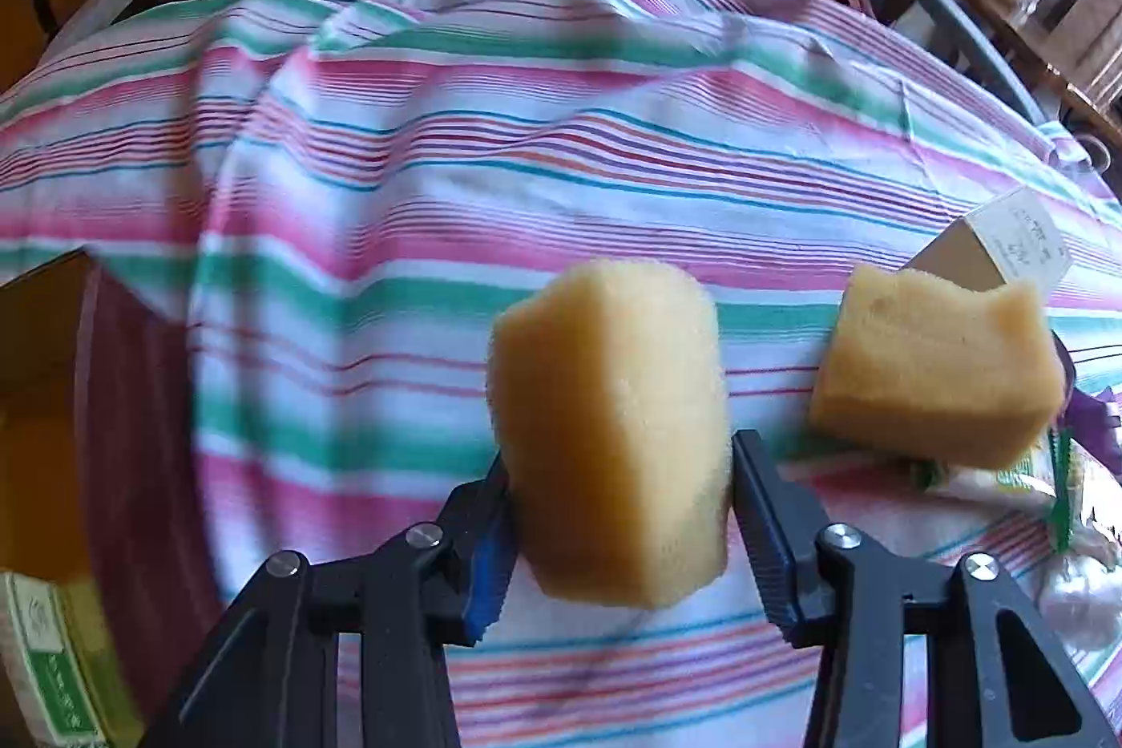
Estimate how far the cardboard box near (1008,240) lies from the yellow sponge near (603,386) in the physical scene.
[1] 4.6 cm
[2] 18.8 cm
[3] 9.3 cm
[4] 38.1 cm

2

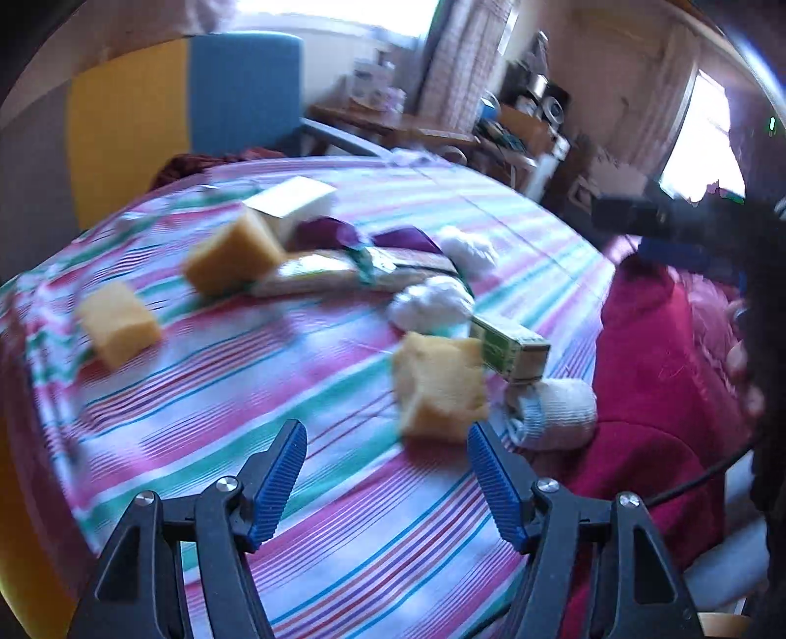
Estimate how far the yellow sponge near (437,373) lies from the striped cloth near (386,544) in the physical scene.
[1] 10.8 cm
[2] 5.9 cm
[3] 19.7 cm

1

